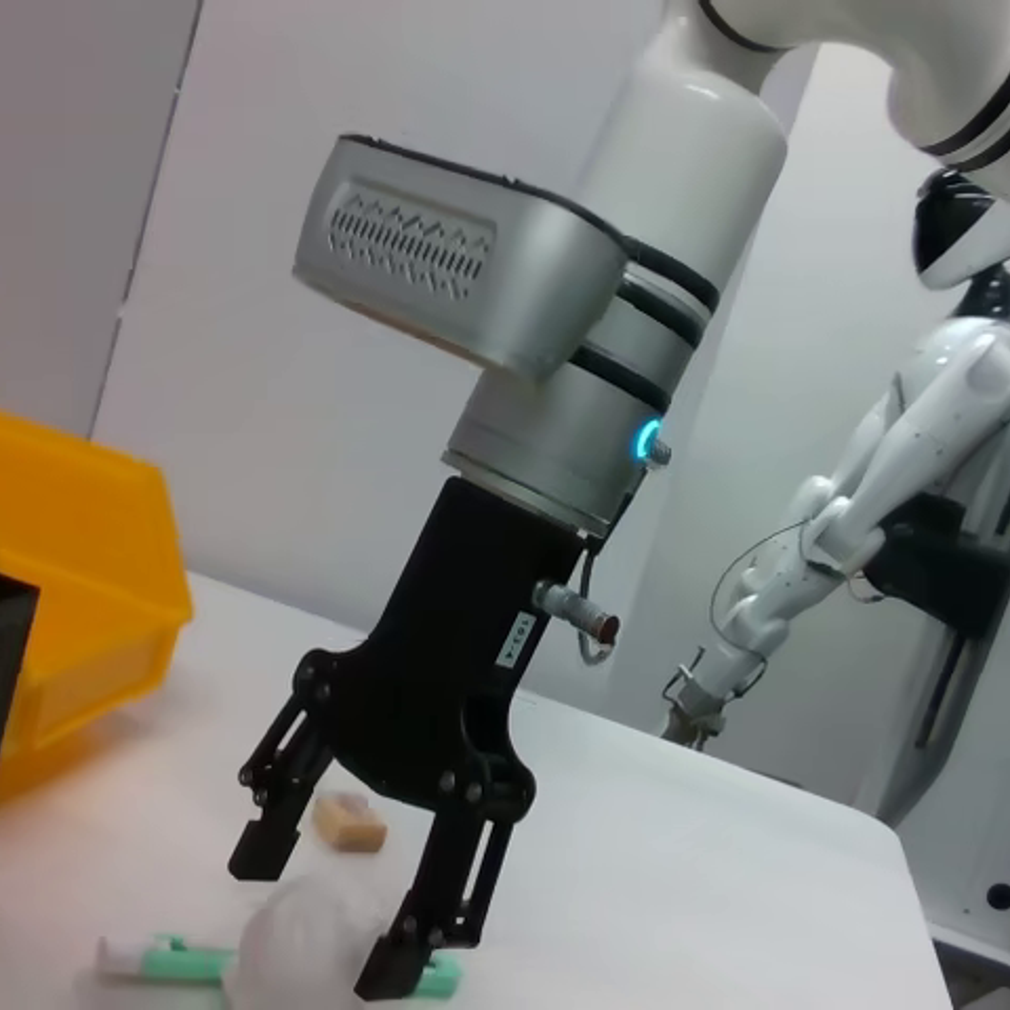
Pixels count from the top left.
1. the tan eraser how wide
I need it in mm.
30 millimetres
